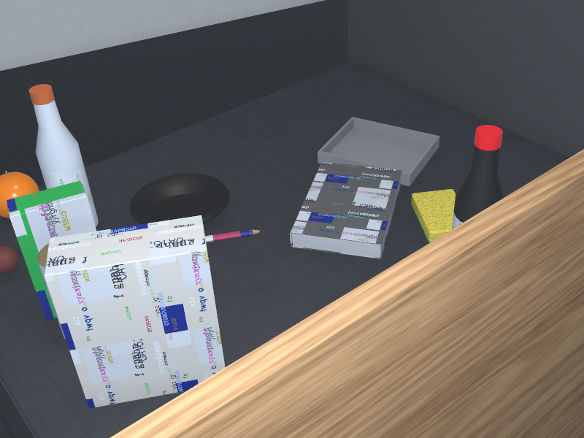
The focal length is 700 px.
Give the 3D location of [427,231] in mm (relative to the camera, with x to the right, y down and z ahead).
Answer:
(194, 18, 1011)

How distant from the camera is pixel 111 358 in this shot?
768 millimetres

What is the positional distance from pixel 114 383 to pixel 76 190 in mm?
240

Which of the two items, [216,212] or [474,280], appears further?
[216,212]

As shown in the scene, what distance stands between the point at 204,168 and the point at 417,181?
0.360 m

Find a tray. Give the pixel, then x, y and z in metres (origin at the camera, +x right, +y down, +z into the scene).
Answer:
(380,147), at (0.155, -0.124, 1.233)

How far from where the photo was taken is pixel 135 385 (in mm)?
800

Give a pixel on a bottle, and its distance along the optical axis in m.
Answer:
(57, 145), 0.988 m

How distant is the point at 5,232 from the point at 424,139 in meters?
0.707

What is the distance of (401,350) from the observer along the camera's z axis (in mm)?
451

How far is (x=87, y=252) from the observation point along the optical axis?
0.713 metres

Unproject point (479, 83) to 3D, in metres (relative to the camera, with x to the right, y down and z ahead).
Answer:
(0.339, -0.245, 1.275)

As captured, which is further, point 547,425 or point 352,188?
point 352,188

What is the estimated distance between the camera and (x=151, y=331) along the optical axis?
0.756 m

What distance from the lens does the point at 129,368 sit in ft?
2.565

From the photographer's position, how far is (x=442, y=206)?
3.429 ft

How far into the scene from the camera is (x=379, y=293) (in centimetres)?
41.6

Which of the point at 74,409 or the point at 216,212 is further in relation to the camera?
the point at 216,212

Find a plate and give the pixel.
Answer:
(179, 198)

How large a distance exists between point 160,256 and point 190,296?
6.1cm

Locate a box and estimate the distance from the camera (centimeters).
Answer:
(136, 309), 73.4 centimeters
